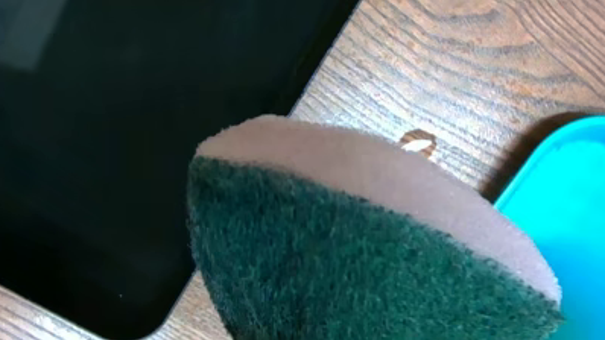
distance from camera to the surface at <555, 11> (centimetres) ... 29.0
measured depth of the surface at <272, 35> (centimetres) ... 27.6
the surface at <444, 23> depth (from camera) (centimetres) ... 28.6
the surface at <280, 287> to the surface at <523, 34> straight line (centimetres) ... 27.8
